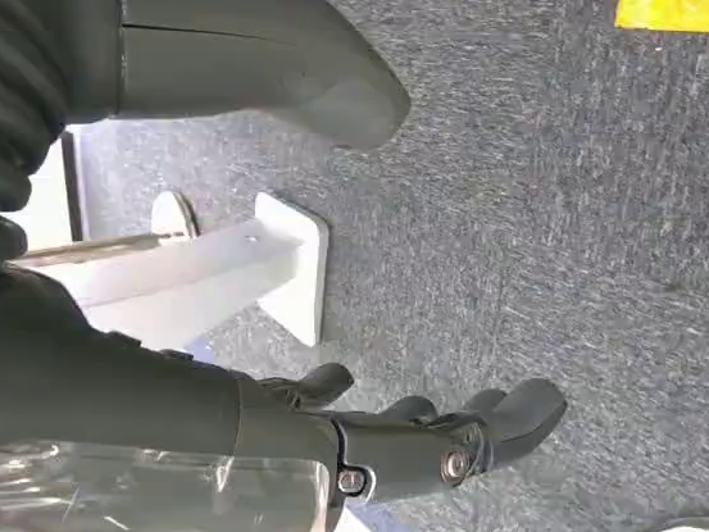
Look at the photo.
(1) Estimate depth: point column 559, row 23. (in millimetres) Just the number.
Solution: 727
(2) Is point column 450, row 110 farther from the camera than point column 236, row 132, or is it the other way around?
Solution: point column 236, row 132
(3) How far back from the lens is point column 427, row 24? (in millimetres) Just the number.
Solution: 900
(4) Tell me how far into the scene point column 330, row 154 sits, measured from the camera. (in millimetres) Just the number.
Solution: 1162
